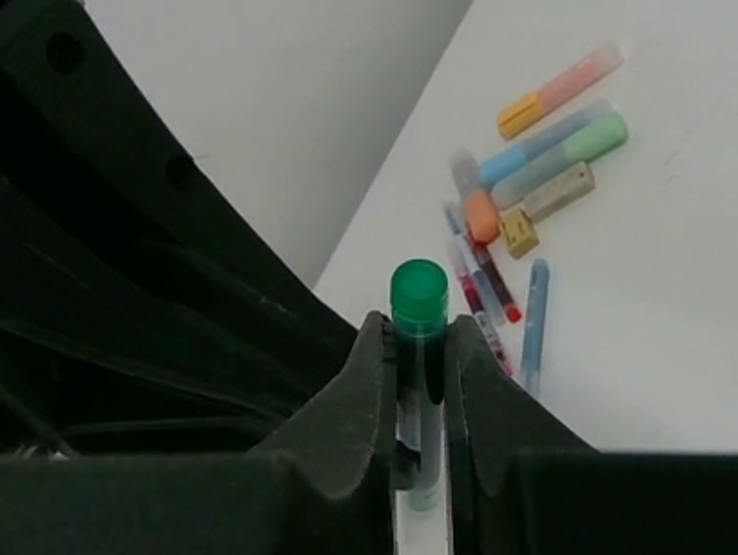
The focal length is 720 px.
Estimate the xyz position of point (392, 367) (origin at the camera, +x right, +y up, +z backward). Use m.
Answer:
(0.004, -0.014, -0.114)

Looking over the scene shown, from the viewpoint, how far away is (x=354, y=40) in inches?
30.85

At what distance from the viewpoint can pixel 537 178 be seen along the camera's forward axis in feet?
1.69

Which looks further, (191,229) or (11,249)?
(191,229)

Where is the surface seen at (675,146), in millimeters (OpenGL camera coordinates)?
(198, 85, -440)

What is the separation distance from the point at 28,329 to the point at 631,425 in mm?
330

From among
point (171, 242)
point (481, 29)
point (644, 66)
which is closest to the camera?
point (171, 242)

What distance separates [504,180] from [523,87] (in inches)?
4.38

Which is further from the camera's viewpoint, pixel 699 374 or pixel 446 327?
pixel 699 374

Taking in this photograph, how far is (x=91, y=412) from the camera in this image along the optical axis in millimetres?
165

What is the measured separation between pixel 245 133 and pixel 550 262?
39.5 centimetres

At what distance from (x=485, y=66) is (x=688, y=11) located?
0.715ft

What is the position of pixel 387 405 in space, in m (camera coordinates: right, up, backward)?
(0.003, -0.017, -0.097)

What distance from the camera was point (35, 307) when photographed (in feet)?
0.43

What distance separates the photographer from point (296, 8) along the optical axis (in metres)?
0.74

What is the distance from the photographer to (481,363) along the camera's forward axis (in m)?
0.11

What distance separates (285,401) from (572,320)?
0.33 meters

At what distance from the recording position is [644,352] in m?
0.39

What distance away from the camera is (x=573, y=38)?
1.886 ft

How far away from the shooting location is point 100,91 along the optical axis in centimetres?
14.1

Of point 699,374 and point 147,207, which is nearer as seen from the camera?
point 147,207

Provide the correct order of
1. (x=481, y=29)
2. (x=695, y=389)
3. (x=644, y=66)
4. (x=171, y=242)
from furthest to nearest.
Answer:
(x=481, y=29), (x=644, y=66), (x=695, y=389), (x=171, y=242)

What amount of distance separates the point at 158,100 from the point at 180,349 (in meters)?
0.61
